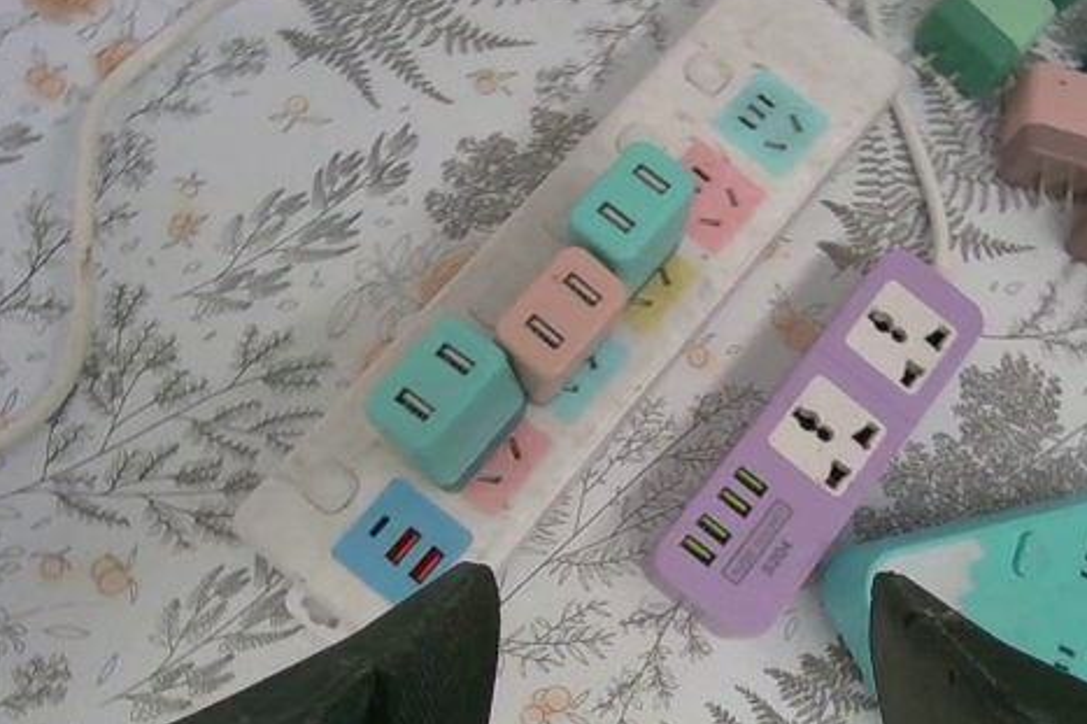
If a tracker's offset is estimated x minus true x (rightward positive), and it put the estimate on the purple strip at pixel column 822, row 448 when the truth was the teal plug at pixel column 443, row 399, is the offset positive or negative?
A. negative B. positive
B
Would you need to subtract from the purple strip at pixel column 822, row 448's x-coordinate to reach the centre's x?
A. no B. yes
B
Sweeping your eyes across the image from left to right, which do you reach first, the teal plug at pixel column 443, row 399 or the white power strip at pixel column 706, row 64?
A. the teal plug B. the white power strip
A
